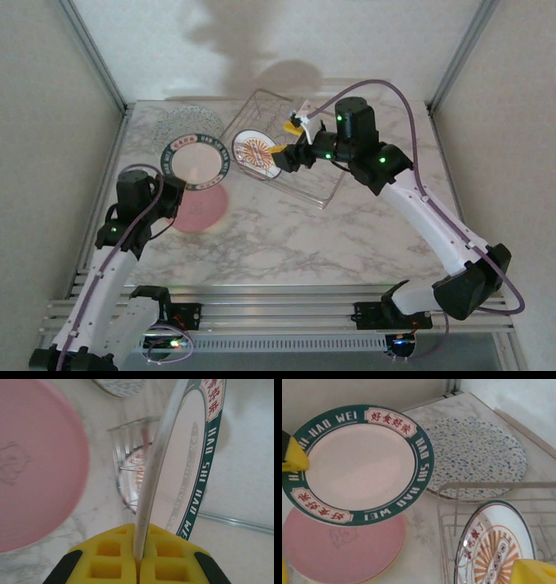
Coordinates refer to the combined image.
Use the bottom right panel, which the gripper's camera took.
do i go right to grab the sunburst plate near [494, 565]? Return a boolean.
true

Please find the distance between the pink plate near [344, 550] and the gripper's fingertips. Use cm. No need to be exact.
About 40 cm.

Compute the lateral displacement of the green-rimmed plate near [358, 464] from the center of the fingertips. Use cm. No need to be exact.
Approximately 5 cm left.

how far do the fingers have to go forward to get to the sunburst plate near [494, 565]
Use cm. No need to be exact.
21 cm more.

